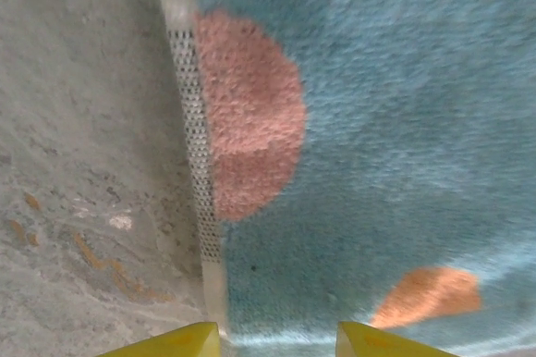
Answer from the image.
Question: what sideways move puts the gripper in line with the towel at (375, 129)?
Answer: Right: 2.5 centimeters.

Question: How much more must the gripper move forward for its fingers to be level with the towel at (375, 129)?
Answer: 2.3 centimeters.

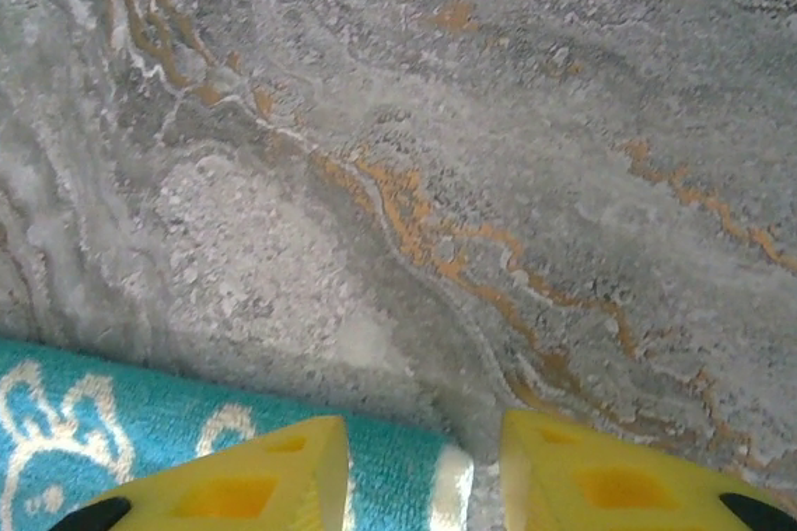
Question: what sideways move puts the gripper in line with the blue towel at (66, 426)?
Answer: Left: 8.6 centimeters.

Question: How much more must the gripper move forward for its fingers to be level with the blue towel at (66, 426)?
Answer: 3.0 centimeters.

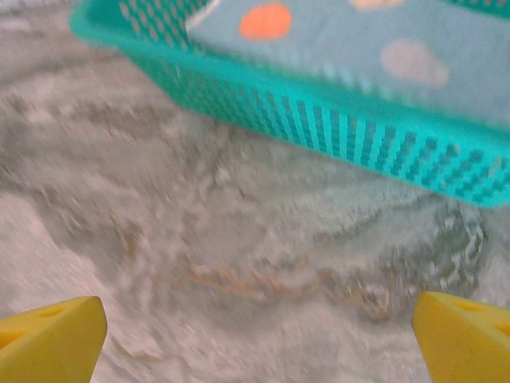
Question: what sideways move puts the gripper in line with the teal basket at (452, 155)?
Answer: Right: 10.1 centimeters.

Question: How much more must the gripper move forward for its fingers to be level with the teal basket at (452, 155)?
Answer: 8.4 centimeters.

